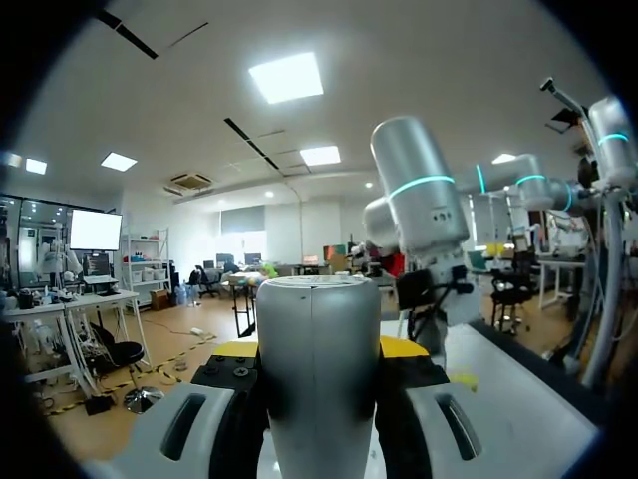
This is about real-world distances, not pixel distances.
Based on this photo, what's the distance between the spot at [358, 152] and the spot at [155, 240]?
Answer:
About 451.3 cm.
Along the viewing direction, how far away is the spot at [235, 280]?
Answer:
Approximately 216.2 cm.
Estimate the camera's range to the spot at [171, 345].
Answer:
The spot at [171, 345] sits about 182.0 cm away.
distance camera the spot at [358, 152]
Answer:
I'd say 321.9 cm.
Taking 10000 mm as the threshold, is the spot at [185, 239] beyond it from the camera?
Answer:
no
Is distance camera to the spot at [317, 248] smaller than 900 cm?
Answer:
yes
